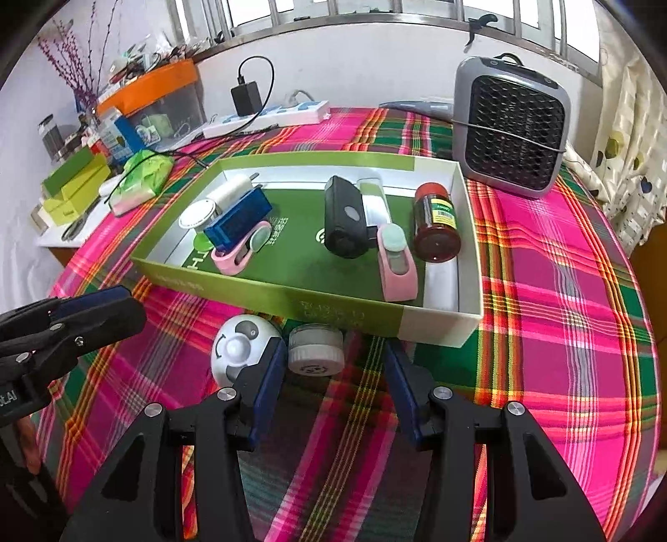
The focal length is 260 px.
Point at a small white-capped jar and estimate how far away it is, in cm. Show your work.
Position in the image: (316, 350)
Edge pixels: (288, 350), (343, 350)
Apparent size = 343 - 288 = 55 px
True size ≈ 2.5 cm
Depth = focal length * true size / apparent size = 260 * 2.5 / 55 = 11.8 cm
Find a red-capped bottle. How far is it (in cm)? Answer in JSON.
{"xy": [435, 221], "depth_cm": 14.0}
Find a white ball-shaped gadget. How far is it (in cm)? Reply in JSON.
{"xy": [242, 346], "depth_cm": 11.9}
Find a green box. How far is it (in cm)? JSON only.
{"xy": [267, 297], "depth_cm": 13.2}
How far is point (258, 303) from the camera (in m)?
0.142
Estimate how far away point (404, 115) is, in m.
0.368
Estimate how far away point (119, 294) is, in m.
0.113
